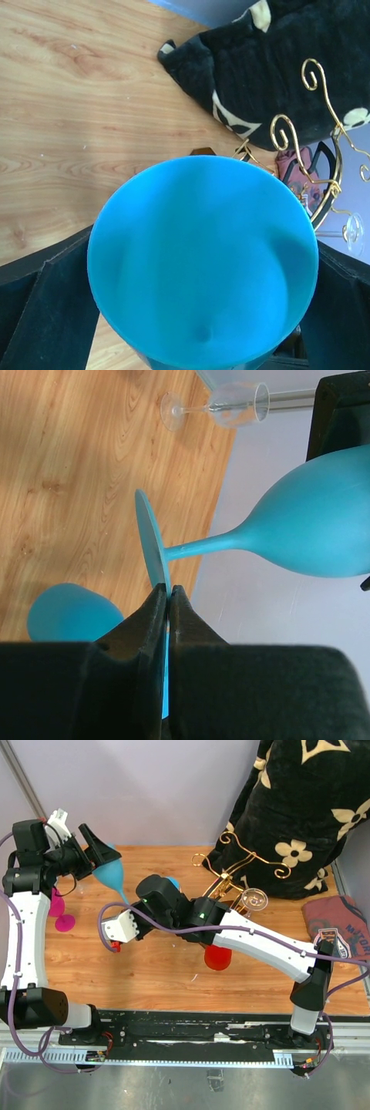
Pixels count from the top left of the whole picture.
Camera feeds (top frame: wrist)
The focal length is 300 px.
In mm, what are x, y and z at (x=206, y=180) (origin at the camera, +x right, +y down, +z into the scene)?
(7, -2, 99)

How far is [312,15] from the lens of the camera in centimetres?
47.2

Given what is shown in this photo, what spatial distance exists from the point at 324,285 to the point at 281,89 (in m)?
0.492

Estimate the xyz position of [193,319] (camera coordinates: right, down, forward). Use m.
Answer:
(0.003, 0.038, 0.084)

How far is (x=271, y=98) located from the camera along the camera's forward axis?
1.768ft

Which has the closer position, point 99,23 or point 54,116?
point 54,116

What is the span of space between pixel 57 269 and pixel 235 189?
0.059 meters

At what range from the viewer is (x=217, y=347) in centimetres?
8.0

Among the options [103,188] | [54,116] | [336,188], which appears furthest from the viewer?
[103,188]

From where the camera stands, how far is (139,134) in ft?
1.799

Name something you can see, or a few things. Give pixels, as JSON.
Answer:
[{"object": "rack", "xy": [318, 154]}]

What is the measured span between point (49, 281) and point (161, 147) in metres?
0.503

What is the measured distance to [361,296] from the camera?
7.1 cm

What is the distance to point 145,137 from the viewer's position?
1.822ft

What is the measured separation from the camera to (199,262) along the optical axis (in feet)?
0.296

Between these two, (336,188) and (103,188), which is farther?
(103,188)

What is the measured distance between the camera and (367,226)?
0.832 m
